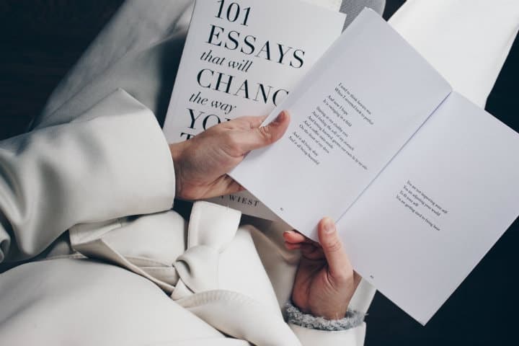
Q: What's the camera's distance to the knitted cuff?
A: 0.745 m
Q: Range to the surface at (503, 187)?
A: 0.678 m
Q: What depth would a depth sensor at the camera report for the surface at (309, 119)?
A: 0.695 m
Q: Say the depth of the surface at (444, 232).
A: 0.690 m
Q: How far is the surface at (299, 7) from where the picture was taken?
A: 0.716 m
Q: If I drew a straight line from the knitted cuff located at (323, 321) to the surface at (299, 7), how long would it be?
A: 0.295 m
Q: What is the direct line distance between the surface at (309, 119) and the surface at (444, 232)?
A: 0.155 m
